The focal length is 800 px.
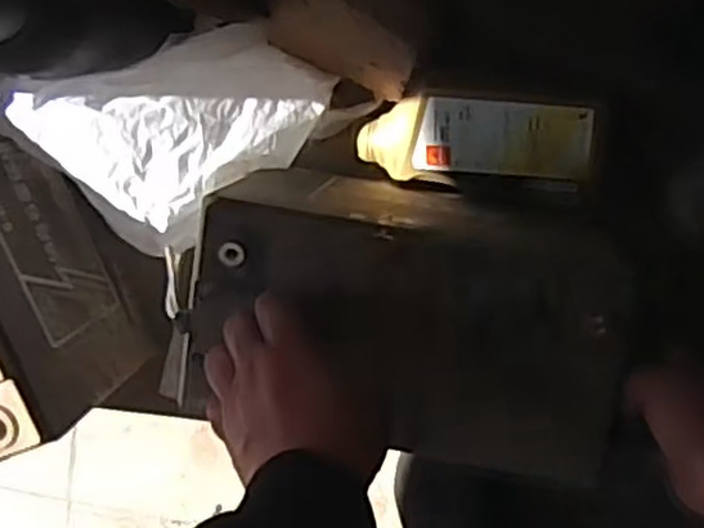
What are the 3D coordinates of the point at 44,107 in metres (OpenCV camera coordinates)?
(-0.231, -0.122, 0.649)

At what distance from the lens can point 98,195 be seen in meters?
0.692

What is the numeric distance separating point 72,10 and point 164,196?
15.7 centimetres

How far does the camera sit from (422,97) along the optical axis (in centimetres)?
67.3

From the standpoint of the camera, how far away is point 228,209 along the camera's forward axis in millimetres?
597

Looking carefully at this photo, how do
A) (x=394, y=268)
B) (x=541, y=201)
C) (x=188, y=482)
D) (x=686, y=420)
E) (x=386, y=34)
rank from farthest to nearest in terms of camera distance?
(x=188, y=482) > (x=541, y=201) > (x=386, y=34) > (x=394, y=268) > (x=686, y=420)

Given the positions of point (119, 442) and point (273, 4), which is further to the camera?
point (119, 442)

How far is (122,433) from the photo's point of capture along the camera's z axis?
0.886 m

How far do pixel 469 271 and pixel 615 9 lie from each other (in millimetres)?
298

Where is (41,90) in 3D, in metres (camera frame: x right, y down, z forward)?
(-0.231, -0.133, 0.643)

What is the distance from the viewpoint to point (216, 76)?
67.9cm

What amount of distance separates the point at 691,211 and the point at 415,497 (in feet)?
1.272

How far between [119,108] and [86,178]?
2.57 inches

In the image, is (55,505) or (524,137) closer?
(524,137)

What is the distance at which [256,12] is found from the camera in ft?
2.227

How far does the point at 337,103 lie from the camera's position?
0.738 meters

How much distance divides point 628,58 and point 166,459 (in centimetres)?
61.8

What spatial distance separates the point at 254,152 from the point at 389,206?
0.407 feet

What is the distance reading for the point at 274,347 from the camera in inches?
20.87

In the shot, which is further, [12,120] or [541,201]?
[541,201]

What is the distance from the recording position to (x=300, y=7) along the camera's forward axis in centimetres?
66.4

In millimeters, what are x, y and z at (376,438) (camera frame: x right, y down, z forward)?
(17, 107, 516)

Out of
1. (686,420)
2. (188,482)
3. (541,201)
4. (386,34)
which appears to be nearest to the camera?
(686,420)
